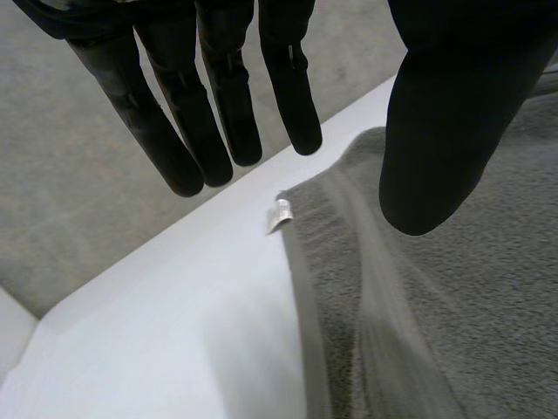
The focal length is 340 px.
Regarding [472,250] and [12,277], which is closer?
[472,250]

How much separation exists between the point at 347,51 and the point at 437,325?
2.118ft

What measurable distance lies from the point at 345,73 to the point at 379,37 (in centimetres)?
10.8

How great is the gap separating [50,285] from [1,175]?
0.236 metres

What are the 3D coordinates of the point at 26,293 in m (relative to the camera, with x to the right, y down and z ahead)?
(-0.502, 0.161, 0.672)

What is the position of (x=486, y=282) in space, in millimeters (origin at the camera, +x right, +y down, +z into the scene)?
(152, 52, 250)

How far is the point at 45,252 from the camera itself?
0.656 meters

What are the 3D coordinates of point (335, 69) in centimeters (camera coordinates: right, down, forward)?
(11.9, -30.8, 73.4)

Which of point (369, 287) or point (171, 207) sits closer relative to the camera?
point (369, 287)

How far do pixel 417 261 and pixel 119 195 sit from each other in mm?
573

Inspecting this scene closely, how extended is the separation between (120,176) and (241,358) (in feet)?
1.551

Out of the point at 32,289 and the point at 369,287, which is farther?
the point at 32,289

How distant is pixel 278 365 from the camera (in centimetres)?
29.2

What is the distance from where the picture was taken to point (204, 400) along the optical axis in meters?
0.302

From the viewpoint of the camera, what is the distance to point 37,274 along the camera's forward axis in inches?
26.22

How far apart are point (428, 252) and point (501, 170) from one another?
0.400 feet

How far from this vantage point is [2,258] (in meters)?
0.631

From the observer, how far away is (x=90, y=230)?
671 millimetres

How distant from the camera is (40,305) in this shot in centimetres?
69.1

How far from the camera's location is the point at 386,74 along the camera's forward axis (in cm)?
78.5

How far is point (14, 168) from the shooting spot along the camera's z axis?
1.901 ft
